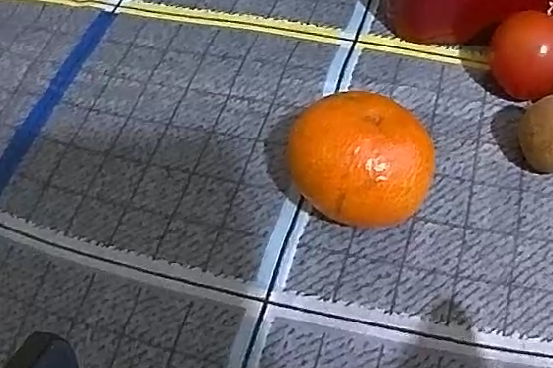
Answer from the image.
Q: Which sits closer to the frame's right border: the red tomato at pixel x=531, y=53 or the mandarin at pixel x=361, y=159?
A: The red tomato.
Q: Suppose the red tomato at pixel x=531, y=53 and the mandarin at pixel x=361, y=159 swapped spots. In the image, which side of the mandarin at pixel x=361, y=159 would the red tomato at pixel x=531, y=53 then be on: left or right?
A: Left.
